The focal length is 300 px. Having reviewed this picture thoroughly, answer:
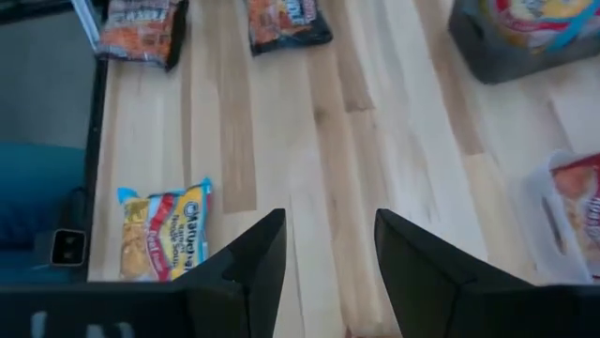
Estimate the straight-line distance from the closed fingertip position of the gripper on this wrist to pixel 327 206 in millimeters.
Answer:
275

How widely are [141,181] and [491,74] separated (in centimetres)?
49.1

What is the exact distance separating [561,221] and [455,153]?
0.132 metres

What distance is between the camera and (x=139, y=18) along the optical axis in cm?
45.2

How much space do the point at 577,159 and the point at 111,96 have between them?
61.9 centimetres

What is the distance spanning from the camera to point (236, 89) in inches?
17.75

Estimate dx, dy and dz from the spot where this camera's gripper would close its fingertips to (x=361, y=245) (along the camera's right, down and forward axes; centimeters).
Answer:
(5.8, 7.0, 25.3)

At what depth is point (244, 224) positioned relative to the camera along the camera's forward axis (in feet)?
1.270

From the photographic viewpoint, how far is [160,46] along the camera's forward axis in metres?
0.445

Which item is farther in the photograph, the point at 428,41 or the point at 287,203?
the point at 428,41

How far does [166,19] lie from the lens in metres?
0.452

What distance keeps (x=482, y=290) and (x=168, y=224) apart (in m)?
0.371

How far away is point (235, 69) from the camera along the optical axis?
18.19 inches

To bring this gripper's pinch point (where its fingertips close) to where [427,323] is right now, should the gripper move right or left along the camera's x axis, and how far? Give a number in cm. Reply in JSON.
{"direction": "right", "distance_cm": 1.8}

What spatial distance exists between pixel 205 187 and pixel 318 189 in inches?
5.67

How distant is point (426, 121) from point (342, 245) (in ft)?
0.644

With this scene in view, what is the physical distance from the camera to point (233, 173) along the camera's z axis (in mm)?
411

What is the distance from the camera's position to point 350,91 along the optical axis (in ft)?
1.405

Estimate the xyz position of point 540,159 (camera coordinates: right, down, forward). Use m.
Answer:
(0.290, -0.015, 0.368)

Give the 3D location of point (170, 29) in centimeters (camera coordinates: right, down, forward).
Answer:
(-20.1, -21.2, 45.1)

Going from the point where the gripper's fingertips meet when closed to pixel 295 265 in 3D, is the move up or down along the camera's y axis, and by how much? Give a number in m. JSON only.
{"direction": "down", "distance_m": 0.094}

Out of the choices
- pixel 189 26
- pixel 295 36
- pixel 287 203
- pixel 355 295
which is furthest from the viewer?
pixel 189 26

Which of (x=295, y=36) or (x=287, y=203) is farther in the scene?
(x=295, y=36)

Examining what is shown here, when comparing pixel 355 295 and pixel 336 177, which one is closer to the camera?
pixel 355 295

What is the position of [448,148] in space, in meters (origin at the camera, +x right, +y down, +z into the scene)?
(0.184, -0.028, 0.386)

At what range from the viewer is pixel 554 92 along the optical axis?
1.285 ft

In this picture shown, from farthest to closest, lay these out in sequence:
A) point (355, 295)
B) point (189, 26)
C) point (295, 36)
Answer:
point (189, 26), point (295, 36), point (355, 295)
